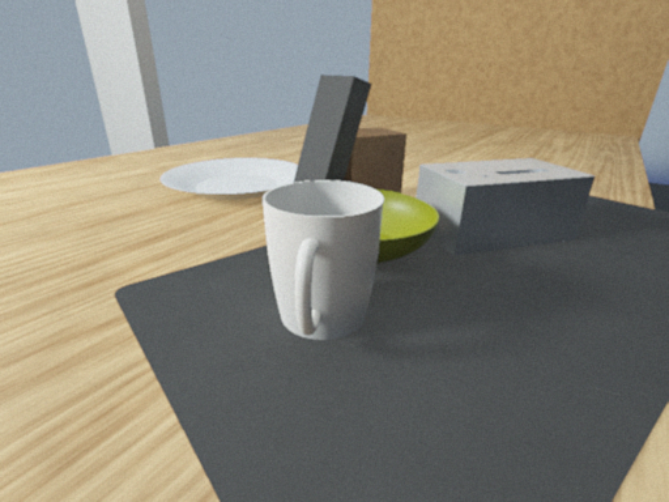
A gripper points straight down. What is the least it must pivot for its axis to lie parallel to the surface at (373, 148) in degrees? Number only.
0
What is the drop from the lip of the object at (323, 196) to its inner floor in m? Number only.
0.097
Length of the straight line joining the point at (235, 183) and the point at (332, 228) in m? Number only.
0.461
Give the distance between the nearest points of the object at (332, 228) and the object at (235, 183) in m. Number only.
0.244
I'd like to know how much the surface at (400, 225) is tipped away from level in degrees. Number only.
37
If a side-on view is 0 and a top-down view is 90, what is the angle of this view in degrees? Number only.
26
